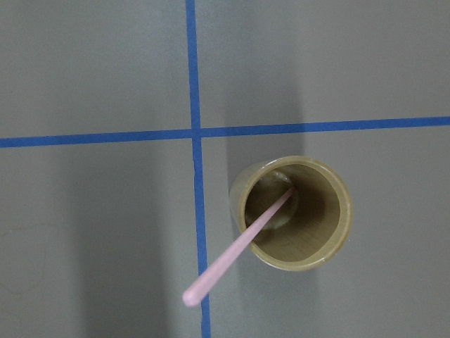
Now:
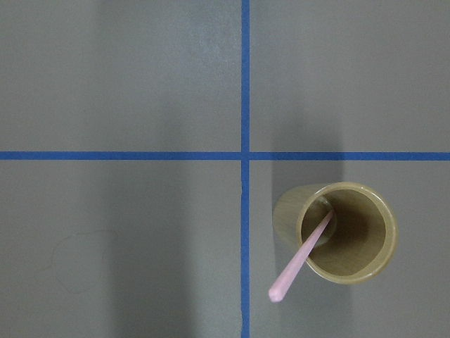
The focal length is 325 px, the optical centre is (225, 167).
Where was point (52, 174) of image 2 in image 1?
out of view
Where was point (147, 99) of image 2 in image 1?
[82, 74]
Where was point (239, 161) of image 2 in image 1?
[190, 139]
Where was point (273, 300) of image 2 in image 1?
[188, 304]
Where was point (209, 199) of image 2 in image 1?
[159, 183]
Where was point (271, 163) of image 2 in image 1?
[225, 139]
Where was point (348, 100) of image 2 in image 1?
[307, 65]
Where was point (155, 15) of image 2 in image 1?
out of view
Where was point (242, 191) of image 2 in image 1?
[195, 172]
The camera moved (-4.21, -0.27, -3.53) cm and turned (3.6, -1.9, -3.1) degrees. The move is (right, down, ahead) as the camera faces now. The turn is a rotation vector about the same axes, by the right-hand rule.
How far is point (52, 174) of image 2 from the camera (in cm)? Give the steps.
Match in image 1: out of view, so can't triangulate
Estimated depth ≈ 38.5 cm
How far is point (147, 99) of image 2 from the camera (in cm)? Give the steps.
Match in image 1: (82, 74)
Lens distortion: small
With the camera's turn undone = (82, 74) rotated by (-3.6, 1.9, 3.1) degrees = (101, 90)
Disparity in x = 101 - 147 = -46 px
Pixels from centre = 101 - 225 = -124 px
Depth = (focal length * move right - pixels from centre * move ahead) / disparity = (325 * (-4.21) - (-124) * (-3.53)) / (-46) = (-1368.25 - 437.72) / (-46) = -1805.97 / (-46) = 39.3 cm
